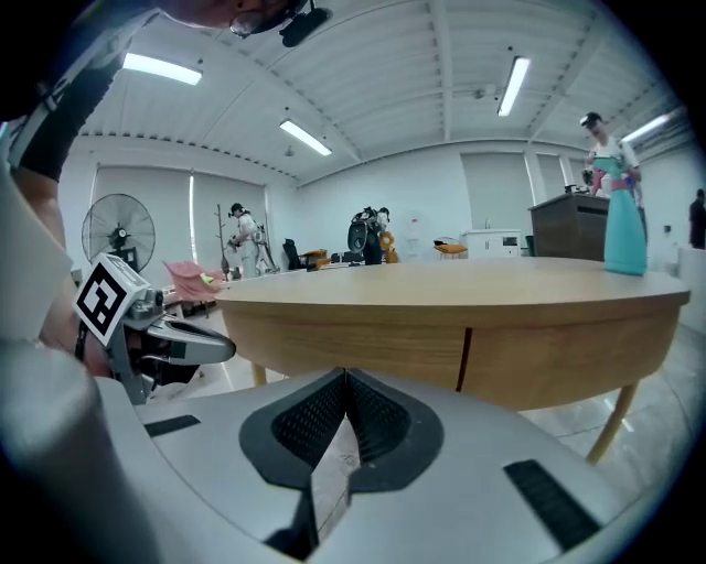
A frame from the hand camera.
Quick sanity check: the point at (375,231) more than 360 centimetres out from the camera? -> No
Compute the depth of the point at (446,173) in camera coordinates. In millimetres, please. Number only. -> 2677
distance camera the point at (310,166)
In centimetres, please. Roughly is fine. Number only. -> 352
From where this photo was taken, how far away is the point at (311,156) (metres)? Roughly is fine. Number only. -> 3.10
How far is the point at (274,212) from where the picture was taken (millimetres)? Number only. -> 3554
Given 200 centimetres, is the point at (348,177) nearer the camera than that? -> No
